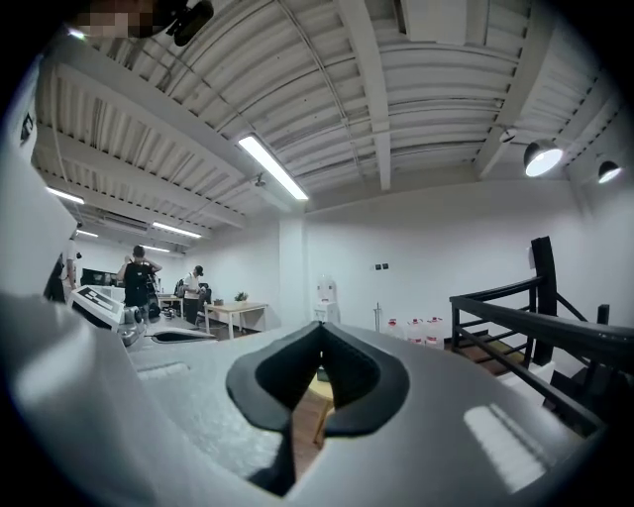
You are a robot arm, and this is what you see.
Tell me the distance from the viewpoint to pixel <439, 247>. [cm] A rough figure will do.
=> 186 centimetres from the camera.
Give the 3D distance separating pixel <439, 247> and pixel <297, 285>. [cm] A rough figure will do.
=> About 228 centimetres.
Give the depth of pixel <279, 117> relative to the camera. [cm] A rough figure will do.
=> The depth is 122 centimetres.
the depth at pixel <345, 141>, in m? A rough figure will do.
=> Estimated at 1.25 metres.
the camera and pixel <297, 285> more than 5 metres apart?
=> no
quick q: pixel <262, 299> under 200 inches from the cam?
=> yes
